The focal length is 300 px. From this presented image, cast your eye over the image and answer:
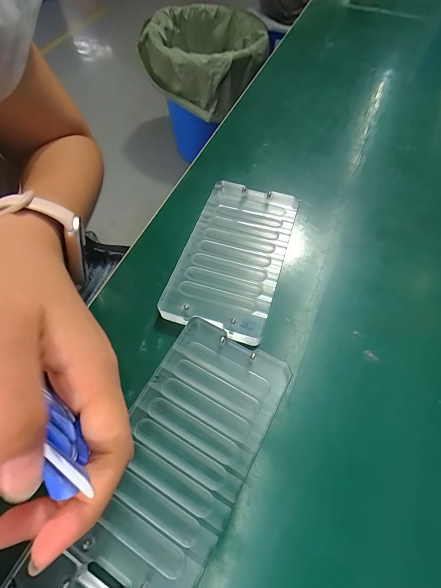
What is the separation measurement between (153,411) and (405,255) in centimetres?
20.4

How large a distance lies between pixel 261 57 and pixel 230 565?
3.937ft

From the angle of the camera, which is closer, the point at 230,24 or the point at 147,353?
the point at 147,353

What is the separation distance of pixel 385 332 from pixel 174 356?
0.133 metres

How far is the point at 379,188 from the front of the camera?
0.256 m

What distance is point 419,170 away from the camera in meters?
0.263

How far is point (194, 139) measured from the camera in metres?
1.124

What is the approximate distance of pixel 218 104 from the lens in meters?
1.001

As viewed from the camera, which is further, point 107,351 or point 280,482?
point 280,482

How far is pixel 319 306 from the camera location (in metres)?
0.201

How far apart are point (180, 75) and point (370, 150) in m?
0.891

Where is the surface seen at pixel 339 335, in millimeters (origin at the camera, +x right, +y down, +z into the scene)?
(76, 26, 193)

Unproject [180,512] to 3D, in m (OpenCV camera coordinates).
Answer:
(-0.018, 0.100, 0.139)

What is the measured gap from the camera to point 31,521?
113 millimetres

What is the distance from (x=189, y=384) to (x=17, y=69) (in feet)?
0.760

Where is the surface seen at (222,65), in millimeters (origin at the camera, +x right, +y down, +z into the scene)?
(6, -688, 910)

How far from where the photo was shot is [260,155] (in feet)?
0.898

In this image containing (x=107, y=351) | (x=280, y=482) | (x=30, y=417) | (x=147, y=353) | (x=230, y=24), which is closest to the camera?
(x=30, y=417)

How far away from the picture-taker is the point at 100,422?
0.389 feet

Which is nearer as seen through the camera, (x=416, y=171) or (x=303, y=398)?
(x=303, y=398)

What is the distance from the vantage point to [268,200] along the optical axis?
23.2 centimetres

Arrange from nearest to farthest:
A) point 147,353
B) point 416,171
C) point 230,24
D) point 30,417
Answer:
1. point 30,417
2. point 147,353
3. point 416,171
4. point 230,24

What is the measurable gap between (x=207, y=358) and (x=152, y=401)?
38 millimetres
